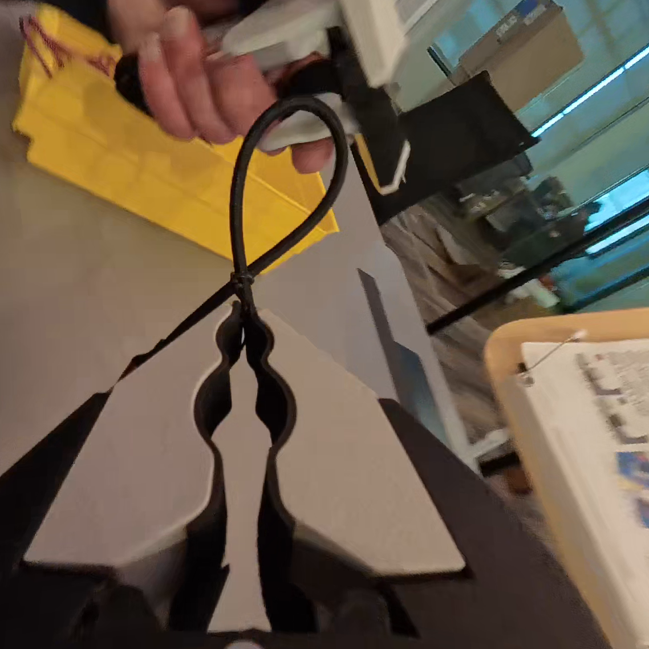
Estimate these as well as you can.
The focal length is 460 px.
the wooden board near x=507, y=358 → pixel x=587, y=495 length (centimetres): 13.0
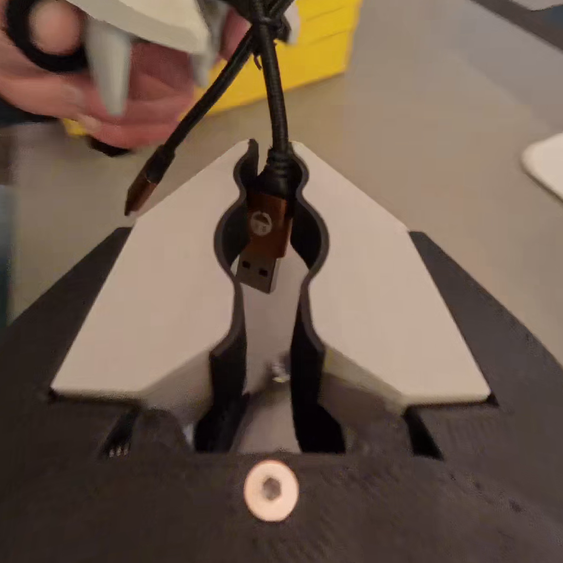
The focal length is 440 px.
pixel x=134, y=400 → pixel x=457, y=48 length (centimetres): 53.6
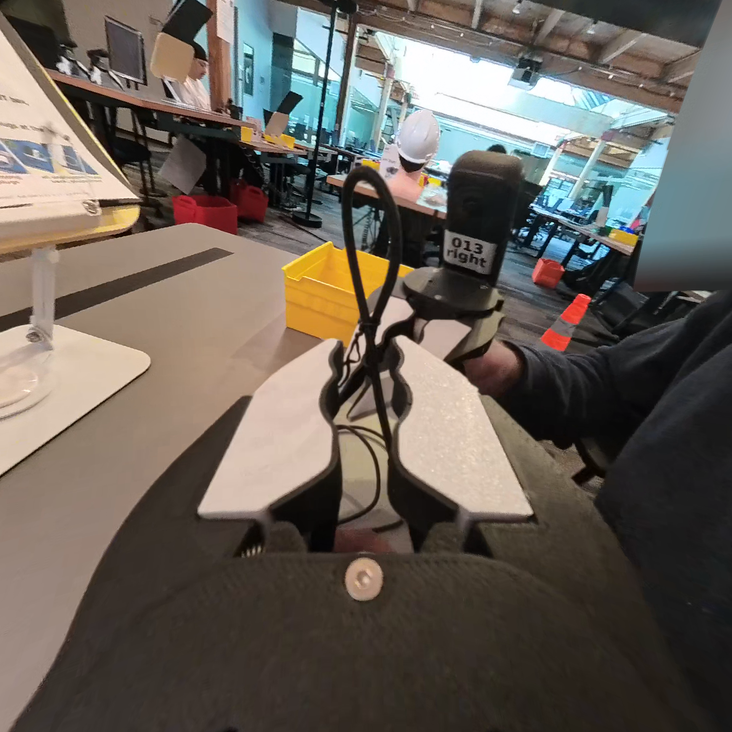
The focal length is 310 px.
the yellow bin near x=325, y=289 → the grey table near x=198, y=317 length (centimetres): 21.0
